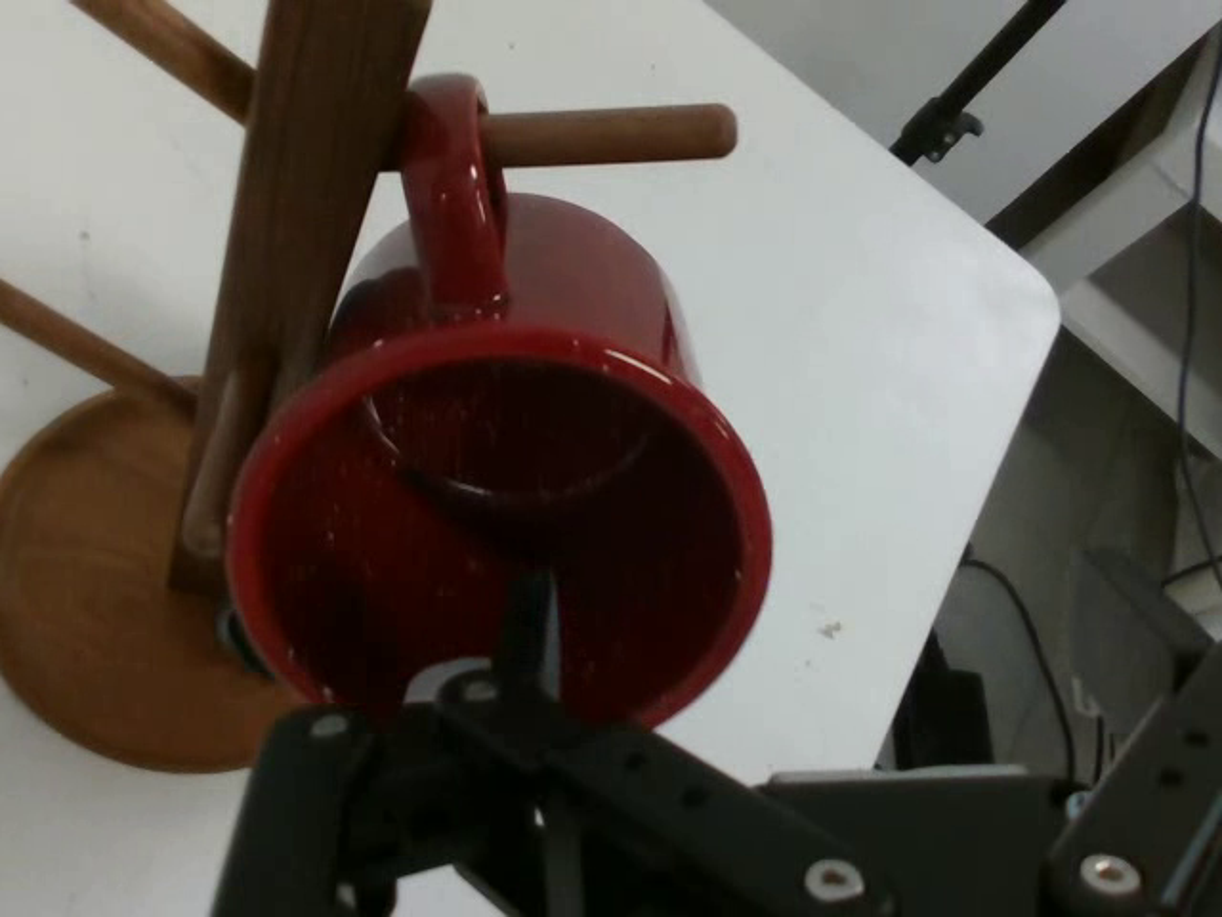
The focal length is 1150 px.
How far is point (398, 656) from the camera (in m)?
0.248
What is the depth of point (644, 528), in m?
0.279
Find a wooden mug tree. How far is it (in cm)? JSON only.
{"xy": [316, 230], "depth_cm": 21.6}
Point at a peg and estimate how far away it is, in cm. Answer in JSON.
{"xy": [623, 132], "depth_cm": 19.6}
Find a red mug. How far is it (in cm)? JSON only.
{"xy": [575, 304], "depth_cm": 20.5}
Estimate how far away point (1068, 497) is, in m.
1.420
